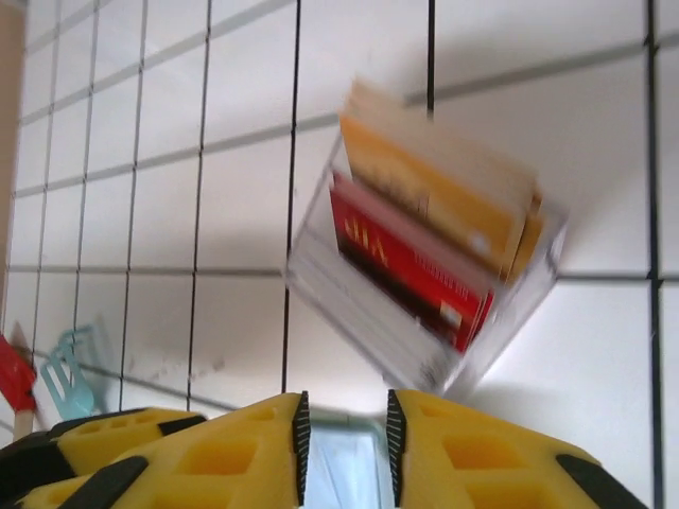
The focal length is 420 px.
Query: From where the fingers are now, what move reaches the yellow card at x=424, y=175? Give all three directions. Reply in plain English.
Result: Move the gripper 3.0 centimetres to the right, 3.0 centimetres up and 8.6 centimetres forward.
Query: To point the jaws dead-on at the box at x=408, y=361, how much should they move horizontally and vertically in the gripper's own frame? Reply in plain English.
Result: To center the box at x=408, y=361 on the tool axis, the gripper moves 2.6 centimetres to the right and 4.0 centimetres down.
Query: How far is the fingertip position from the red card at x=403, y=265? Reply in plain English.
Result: That's about 9.7 centimetres.
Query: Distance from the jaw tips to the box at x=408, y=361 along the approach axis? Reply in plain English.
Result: Approximately 6.6 centimetres.
